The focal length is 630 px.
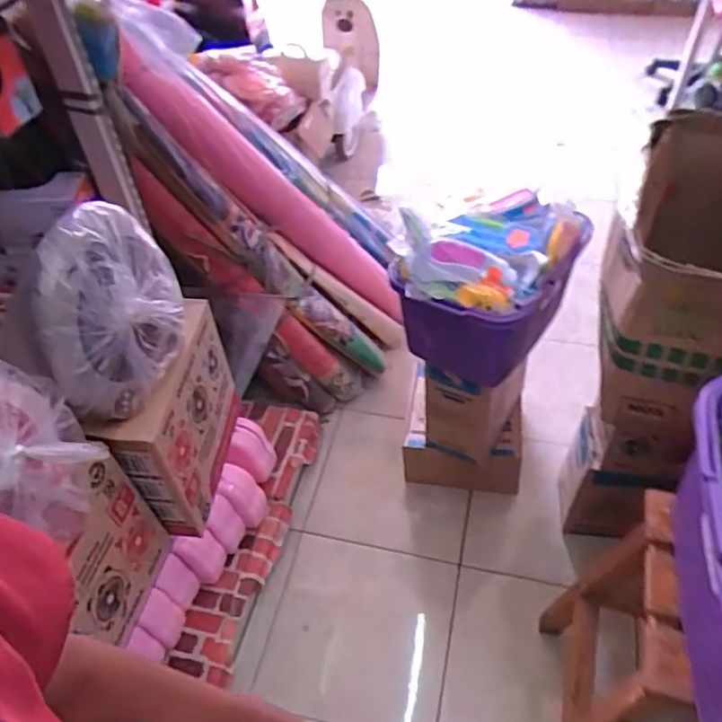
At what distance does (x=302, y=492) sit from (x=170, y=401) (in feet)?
2.46

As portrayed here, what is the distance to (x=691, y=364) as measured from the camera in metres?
0.89

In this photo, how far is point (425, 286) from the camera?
44.94 inches

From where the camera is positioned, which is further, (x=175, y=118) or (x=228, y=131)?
(x=228, y=131)

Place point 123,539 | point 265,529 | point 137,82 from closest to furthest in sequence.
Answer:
point 123,539 < point 137,82 < point 265,529

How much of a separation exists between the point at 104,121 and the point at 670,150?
1.00m

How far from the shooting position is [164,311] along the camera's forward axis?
0.84 meters

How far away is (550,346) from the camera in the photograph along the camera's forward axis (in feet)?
5.96

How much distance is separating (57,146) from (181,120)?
245mm

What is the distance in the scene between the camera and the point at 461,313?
3.654ft

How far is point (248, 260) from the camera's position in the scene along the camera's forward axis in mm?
1459

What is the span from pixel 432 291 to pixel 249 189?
0.59 meters

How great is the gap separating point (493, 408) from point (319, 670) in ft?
2.23

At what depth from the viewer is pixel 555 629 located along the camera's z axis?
1.35 metres

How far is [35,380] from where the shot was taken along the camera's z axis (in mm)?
710

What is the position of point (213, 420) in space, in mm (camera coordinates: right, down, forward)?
(-243, 98, 1033)

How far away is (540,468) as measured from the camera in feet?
5.54

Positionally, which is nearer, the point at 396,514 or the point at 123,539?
the point at 123,539

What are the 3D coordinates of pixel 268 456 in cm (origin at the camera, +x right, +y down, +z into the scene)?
(-22.3, 22.9, 150.5)

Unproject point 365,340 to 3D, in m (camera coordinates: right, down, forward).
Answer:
(0.014, -0.058, 1.797)

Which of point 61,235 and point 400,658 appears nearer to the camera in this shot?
point 61,235

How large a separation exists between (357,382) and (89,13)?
1041 mm

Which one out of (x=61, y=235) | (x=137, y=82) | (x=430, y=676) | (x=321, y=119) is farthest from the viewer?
(x=321, y=119)
